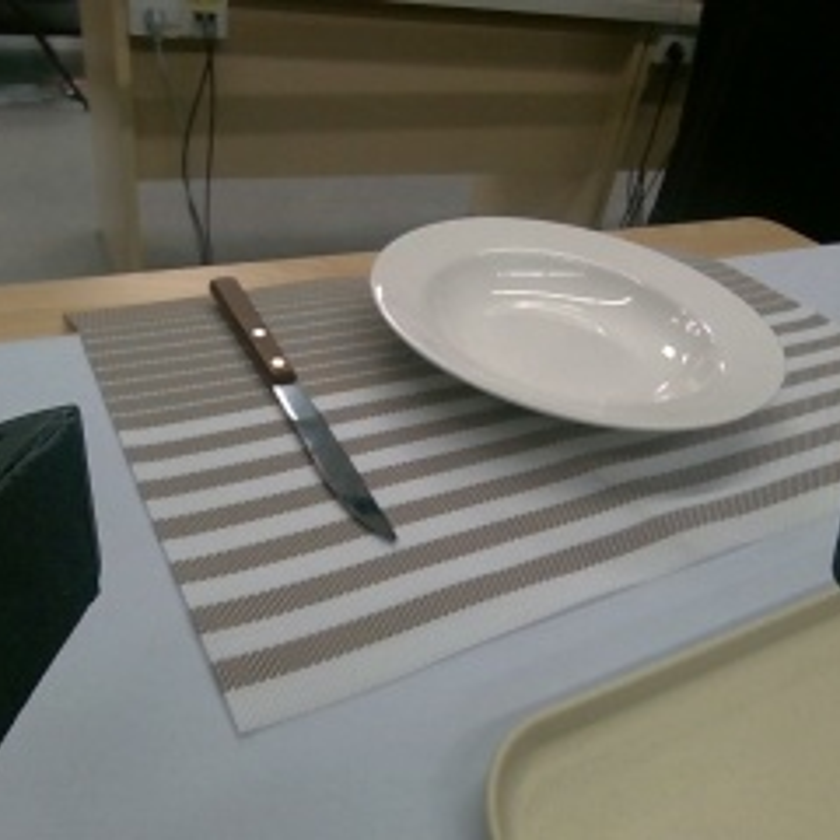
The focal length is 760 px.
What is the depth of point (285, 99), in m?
1.533
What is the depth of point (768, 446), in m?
0.377
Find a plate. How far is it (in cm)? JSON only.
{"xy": [568, 320], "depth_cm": 44.1}
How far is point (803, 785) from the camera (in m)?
0.227
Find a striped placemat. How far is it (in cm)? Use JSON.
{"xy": [547, 509], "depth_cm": 31.6}
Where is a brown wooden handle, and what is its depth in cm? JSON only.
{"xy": [239, 309], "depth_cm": 39.9}
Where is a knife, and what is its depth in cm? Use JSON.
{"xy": [330, 460], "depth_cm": 32.0}
